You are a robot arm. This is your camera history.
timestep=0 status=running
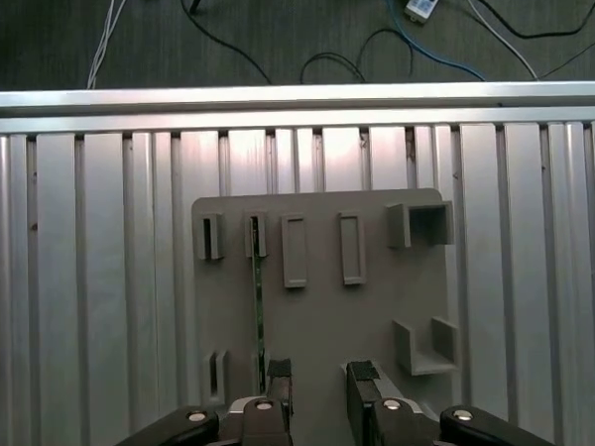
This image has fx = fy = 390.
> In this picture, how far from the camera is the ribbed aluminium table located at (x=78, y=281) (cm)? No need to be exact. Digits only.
32
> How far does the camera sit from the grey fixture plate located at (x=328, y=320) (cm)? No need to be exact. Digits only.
32
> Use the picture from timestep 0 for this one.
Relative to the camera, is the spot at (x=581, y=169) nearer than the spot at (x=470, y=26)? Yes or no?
Yes
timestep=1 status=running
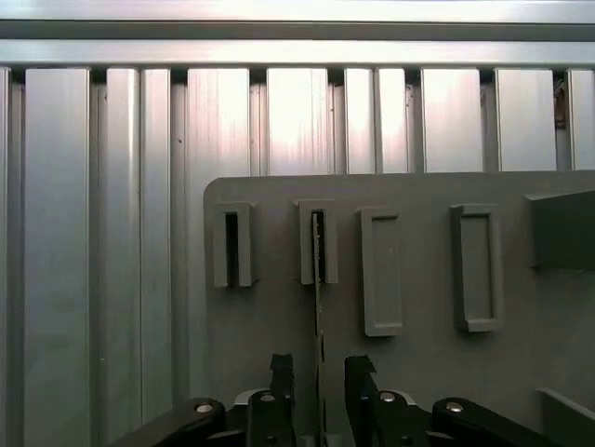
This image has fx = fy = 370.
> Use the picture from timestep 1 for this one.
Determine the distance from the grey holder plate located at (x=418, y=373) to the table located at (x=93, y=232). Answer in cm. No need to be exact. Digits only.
17
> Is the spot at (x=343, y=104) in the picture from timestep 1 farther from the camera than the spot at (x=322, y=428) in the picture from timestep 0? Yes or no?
No
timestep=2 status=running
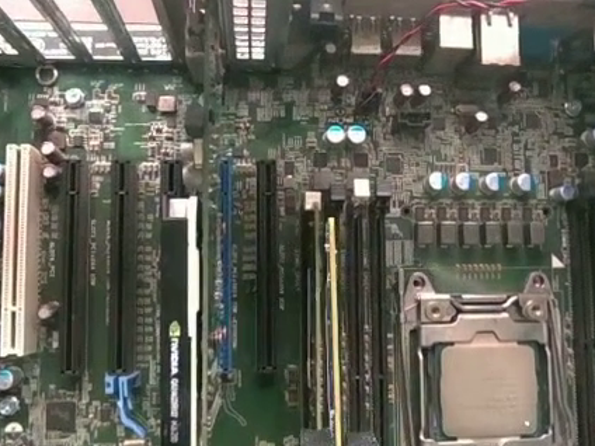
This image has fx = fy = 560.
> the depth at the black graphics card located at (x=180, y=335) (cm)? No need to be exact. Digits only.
17
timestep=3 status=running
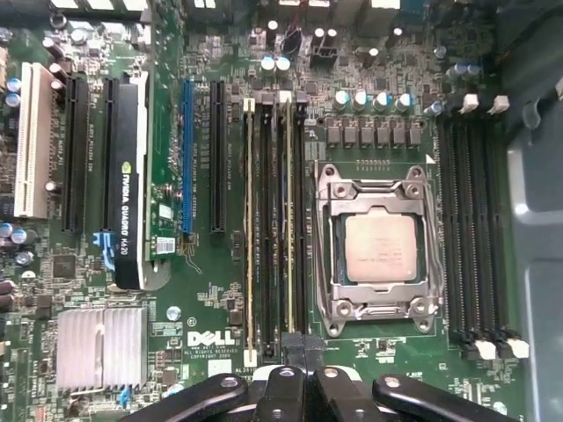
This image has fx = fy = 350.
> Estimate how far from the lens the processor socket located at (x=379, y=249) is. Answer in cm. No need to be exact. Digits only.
21
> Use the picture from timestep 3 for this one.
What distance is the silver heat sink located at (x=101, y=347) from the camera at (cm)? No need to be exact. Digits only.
19
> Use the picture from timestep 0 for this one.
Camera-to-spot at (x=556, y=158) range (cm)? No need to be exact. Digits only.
34
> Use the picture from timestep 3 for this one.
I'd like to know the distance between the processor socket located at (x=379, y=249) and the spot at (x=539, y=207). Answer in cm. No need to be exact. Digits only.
10
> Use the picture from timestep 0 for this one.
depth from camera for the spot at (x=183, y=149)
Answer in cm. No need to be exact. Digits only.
33
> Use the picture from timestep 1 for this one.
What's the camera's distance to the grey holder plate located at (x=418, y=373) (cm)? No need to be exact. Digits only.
18
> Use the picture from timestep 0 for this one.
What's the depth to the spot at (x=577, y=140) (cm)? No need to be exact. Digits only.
35
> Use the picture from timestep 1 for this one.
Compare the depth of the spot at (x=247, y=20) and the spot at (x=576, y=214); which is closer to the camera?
spot at (x=576, y=214)
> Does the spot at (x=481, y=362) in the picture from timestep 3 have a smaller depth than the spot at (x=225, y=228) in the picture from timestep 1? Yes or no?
No
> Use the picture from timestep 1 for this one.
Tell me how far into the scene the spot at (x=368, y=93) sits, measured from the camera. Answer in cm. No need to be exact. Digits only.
19
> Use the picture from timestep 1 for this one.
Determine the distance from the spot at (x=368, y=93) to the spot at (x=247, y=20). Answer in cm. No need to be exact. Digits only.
7
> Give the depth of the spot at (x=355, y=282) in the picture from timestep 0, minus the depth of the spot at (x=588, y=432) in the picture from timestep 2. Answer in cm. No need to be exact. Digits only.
7
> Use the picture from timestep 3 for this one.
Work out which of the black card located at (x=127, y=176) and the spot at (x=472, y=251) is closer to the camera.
black card located at (x=127, y=176)
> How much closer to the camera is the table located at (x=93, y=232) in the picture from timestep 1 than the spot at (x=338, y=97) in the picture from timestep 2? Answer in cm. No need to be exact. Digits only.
7
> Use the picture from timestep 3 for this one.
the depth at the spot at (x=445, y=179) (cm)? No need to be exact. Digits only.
22
